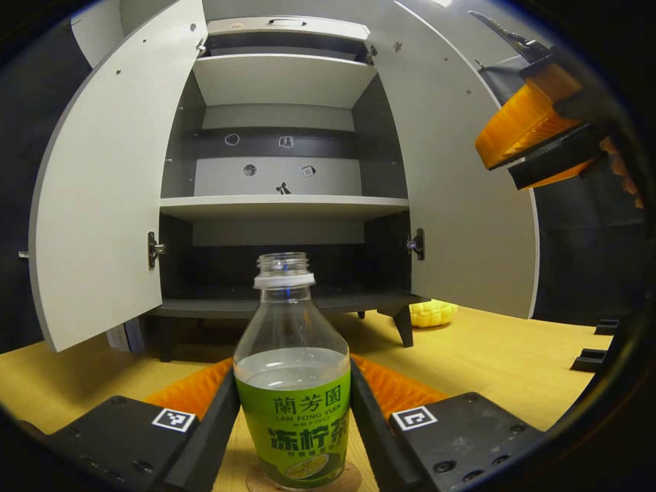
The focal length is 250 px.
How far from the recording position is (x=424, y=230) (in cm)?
41.5

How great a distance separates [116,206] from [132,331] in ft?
1.127

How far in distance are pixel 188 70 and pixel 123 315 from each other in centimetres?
58.2

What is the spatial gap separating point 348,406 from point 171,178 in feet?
1.703

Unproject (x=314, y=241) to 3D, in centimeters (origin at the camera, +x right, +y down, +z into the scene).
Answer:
(-3.6, -1.5, 65.0)

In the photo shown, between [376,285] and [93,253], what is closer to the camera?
[93,253]

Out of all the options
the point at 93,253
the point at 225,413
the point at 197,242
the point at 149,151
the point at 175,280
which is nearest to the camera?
the point at 225,413

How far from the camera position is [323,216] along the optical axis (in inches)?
21.89

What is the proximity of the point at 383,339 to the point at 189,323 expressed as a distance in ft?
1.757

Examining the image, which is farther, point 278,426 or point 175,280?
point 175,280

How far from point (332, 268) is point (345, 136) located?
1.562 feet

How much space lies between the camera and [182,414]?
0.193ft

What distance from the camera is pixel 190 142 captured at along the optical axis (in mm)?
510

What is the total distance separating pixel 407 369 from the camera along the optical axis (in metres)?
0.381

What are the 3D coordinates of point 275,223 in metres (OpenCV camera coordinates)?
(-0.137, -0.067, 0.625)

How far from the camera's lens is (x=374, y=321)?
0.659 m

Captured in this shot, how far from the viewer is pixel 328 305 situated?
41.3cm

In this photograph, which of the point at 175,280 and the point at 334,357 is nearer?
the point at 334,357

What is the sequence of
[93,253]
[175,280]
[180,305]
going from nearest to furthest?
[93,253] → [180,305] → [175,280]

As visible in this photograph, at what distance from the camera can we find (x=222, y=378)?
0.100m

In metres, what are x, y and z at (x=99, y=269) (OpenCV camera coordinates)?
(-0.243, 0.030, 0.173)

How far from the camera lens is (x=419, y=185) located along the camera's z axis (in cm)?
41.8

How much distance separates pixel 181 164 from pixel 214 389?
1.844 feet
